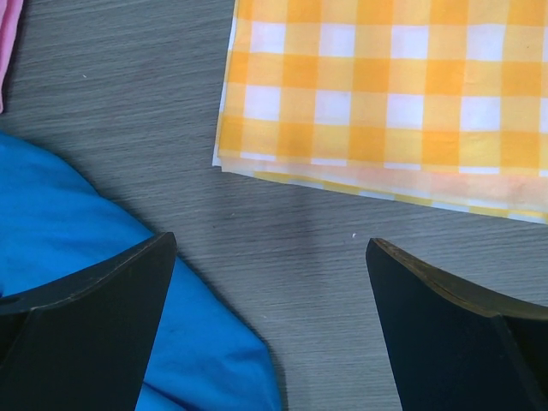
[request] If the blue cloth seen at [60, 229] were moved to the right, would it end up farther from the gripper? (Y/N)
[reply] N
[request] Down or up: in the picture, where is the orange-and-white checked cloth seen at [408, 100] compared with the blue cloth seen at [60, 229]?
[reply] up
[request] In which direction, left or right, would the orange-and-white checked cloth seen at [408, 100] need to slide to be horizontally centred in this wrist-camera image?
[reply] left
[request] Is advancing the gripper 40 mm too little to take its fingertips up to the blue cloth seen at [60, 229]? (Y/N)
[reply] Y
